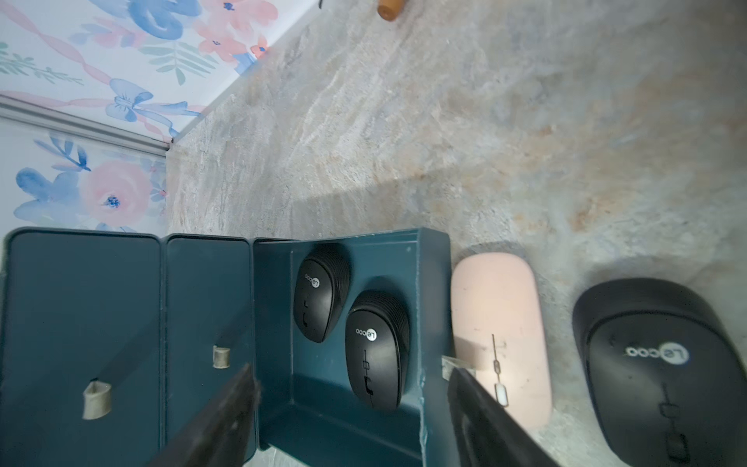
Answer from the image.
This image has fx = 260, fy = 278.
Input: Sweeping the small white tab handle at (97,394) closer to the black mouse at (323,281): fingers go on which side of the small white tab handle at (97,394), right or left, in the camera view?
1) left
2) right
Output: 1)
Input: To have a horizontal scan of the image reach the black mouse at (323,281) before the small white tab handle at (97,394), should it begin at the right or left edge?
1) left
2) right
Output: 2)
